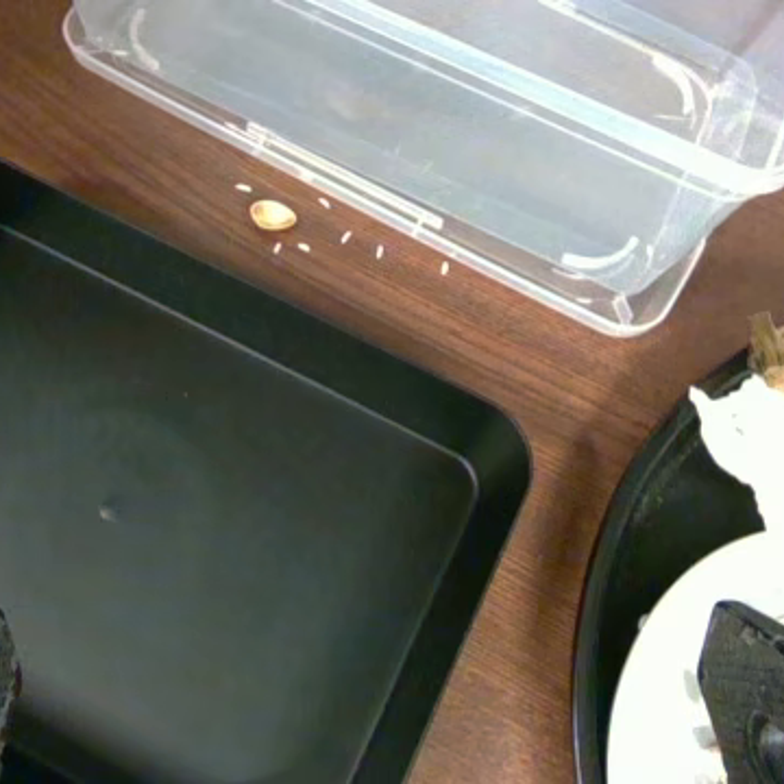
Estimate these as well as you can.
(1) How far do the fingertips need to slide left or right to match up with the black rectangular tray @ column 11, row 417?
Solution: 14.0 cm to the left.
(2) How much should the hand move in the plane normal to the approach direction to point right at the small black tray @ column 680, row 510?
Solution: 12.9 cm to the right, 9.8 cm down.
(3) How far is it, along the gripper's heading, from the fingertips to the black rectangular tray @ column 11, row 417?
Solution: 17.6 cm.
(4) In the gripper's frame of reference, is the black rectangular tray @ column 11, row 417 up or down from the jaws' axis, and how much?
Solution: 5.9 cm down.
